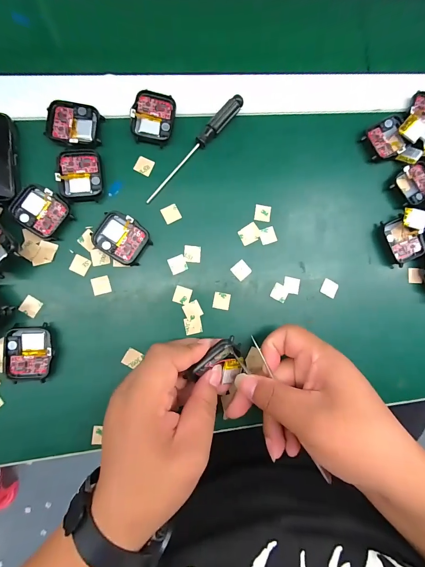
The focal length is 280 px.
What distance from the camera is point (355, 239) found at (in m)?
0.288

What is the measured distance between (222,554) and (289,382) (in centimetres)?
14.3

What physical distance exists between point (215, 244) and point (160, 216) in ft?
0.187

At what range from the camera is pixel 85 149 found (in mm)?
253

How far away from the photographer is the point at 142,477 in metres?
0.176

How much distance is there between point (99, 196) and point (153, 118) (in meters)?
0.089

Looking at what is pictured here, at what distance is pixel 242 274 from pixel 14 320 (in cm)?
20.4

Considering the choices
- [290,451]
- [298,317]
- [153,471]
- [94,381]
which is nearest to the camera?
[153,471]

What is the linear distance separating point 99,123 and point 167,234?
11.7cm

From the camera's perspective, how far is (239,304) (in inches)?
10.61

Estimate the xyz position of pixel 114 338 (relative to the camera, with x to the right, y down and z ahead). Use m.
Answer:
(-0.087, 0.049, 0.252)

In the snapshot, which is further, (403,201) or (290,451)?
(403,201)

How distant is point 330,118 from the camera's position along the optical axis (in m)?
0.287

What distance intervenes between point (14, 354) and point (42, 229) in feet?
0.350

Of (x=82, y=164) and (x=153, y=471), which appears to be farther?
(x=82, y=164)

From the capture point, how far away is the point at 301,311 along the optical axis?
27.5 cm

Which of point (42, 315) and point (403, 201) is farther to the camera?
point (403, 201)

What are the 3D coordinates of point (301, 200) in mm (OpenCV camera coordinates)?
(88, -83, 282)

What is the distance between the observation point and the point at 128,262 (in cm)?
25.3

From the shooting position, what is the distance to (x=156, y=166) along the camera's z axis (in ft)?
0.879

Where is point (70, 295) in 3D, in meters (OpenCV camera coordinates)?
(-0.126, 0.011, 0.252)

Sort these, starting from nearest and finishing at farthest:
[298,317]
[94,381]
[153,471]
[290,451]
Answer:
[153,471]
[290,451]
[94,381]
[298,317]

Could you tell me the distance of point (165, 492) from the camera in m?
0.181
